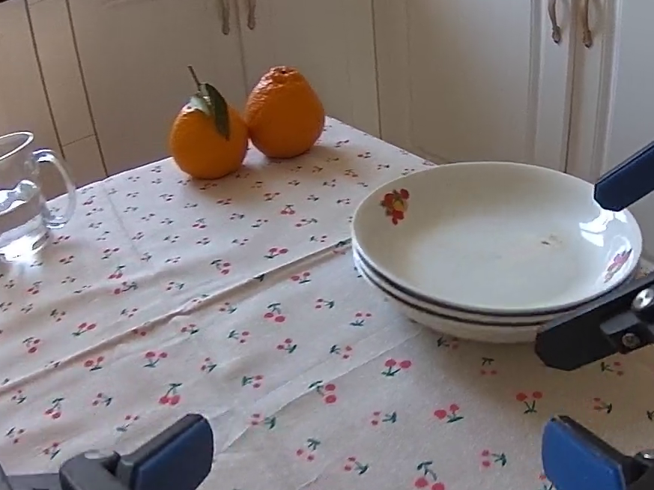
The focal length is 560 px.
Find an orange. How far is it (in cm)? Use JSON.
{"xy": [286, 116], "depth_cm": 52.1}
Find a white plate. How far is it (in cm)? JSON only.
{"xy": [482, 237], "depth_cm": 39.9}
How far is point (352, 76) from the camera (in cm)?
140.6
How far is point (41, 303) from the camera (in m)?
0.366
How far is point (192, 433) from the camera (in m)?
0.119
